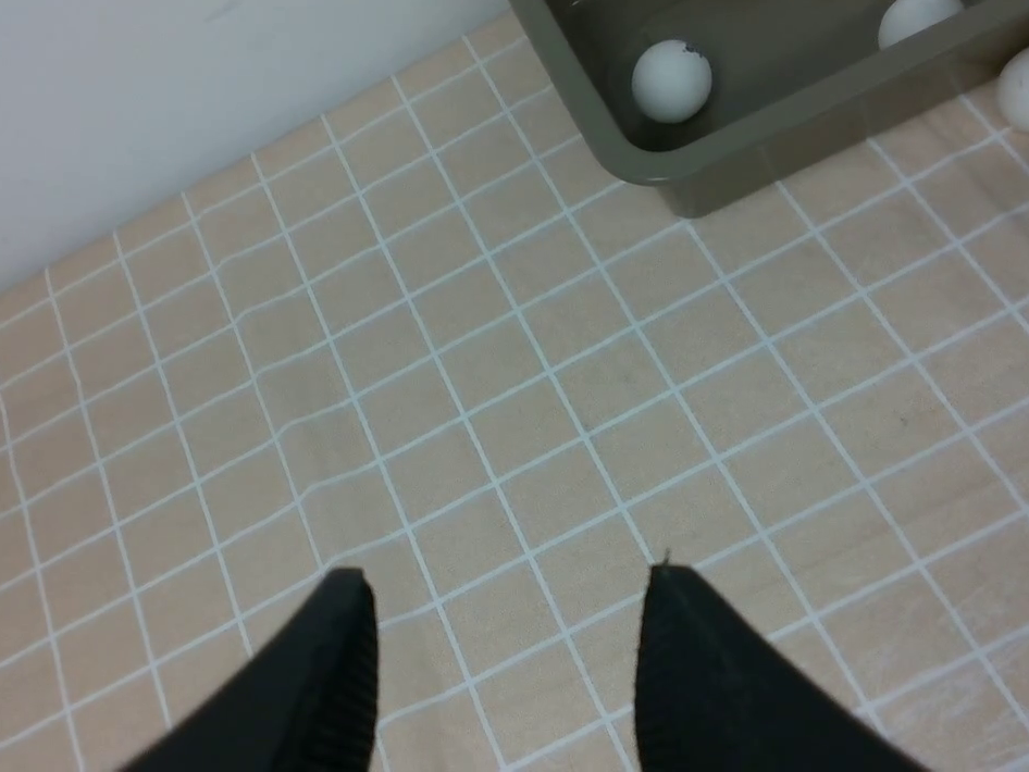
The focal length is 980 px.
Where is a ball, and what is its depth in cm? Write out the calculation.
Pixel: (671, 79)
Edge pixels: (640, 58), (701, 106)
Apparent size = sqrt((701 - 640)^2 + (106 - 58)^2) = 78 px
Physical size ≈ 3.9 cm
Distance = focal length * physical size / apparent size = 980 * 3.9 / 78 = 49.0 cm
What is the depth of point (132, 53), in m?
0.52
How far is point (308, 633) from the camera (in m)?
0.10
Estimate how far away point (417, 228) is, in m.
0.54
